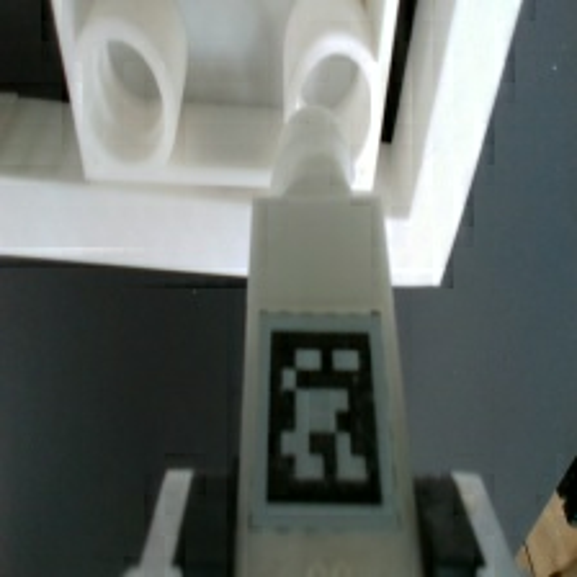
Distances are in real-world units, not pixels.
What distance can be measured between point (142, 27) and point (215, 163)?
0.036m

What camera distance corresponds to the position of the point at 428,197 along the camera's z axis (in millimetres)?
151

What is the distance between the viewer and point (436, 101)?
0.445ft

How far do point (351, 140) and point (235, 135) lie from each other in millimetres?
45

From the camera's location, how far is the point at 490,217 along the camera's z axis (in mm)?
192

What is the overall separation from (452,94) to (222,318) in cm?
12.5

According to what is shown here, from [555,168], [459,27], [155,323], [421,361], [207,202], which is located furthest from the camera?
[421,361]

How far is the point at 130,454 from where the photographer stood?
25.1 centimetres

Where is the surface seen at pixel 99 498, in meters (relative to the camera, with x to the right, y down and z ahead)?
(-0.127, 0.079, 0.268)

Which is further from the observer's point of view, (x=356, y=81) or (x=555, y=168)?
(x=555, y=168)

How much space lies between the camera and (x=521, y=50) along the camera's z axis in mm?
161

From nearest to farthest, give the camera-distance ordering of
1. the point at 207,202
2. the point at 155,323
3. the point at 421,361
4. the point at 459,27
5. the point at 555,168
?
the point at 459,27
the point at 207,202
the point at 555,168
the point at 155,323
the point at 421,361

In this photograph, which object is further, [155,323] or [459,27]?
[155,323]

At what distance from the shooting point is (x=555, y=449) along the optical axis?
0.271m

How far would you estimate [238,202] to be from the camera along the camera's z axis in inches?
5.84

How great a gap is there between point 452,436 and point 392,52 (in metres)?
0.160

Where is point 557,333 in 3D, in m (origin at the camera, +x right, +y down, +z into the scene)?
(0.147, 0.015, 0.226)

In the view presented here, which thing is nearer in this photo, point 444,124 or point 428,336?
point 444,124

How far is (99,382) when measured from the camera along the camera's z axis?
0.736 ft

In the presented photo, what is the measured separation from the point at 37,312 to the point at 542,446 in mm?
303

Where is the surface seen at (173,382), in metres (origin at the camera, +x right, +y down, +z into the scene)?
(-0.066, 0.031, 0.227)

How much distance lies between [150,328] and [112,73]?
8.2 centimetres

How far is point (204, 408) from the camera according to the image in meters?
0.237
